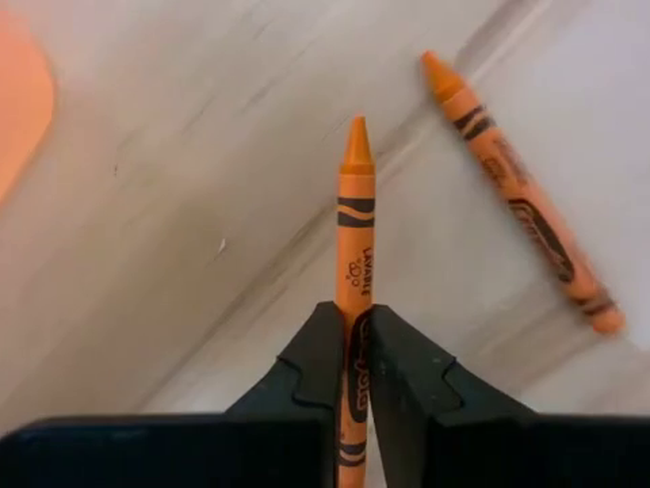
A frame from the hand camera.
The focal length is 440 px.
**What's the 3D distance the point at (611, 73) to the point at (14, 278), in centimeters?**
17.8

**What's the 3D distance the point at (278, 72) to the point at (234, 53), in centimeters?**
1.3

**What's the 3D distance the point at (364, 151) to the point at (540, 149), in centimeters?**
5.7

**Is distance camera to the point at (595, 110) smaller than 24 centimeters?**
Yes.

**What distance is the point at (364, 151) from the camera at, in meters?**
0.097

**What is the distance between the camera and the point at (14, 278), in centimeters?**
12.7

